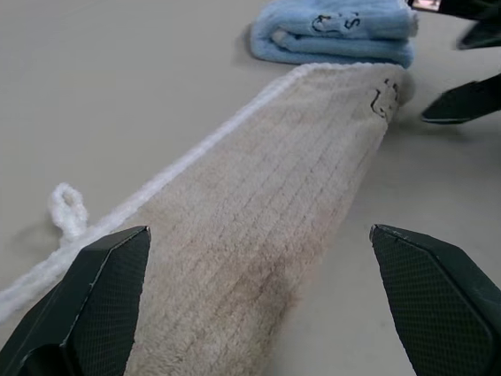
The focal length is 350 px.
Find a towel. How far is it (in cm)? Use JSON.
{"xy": [303, 28], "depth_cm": 33.4}
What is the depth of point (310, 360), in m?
0.130
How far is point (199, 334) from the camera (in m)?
0.127
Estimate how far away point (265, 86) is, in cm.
30.0
